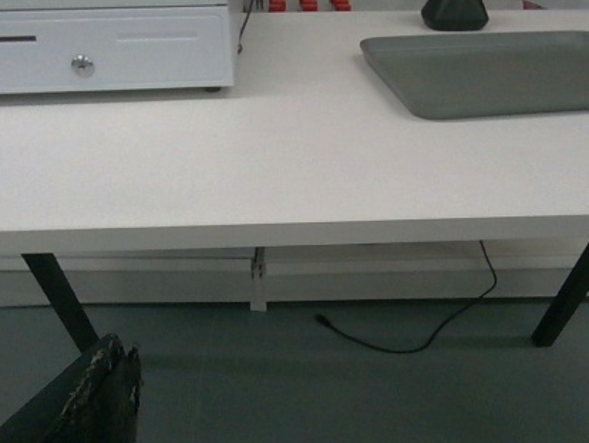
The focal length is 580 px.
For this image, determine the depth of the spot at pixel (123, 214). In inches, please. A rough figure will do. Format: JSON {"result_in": 16}
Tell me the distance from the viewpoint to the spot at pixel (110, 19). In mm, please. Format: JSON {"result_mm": 564}
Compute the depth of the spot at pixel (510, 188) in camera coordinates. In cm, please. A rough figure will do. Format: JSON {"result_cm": 44}
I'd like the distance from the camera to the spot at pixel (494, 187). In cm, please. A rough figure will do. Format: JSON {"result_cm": 44}
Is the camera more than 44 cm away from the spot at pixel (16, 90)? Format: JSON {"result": true}
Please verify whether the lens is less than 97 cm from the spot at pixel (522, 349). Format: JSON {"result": false}
